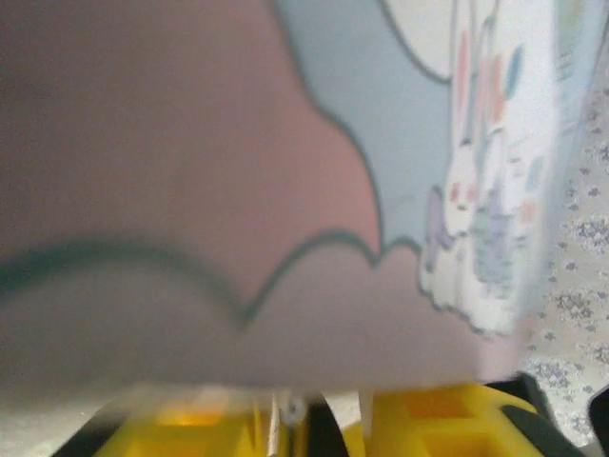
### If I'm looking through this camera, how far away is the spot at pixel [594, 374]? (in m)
0.545

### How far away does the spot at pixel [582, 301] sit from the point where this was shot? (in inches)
21.9

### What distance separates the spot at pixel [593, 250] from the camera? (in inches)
21.6

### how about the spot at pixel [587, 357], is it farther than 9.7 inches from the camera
Yes.

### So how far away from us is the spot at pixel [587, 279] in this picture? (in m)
0.552

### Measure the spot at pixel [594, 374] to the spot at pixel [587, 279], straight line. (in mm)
140

